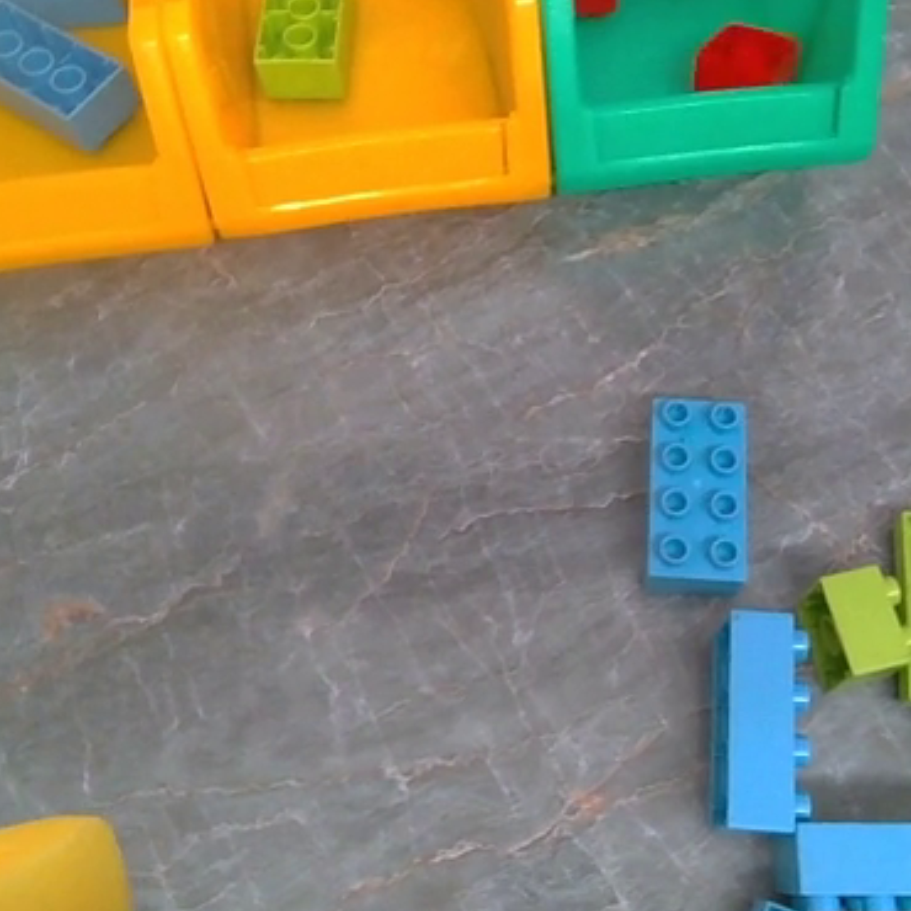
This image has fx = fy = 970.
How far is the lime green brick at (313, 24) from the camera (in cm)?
39.2
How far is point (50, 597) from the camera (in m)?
0.319
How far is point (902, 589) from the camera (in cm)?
31.9
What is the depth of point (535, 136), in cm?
33.8
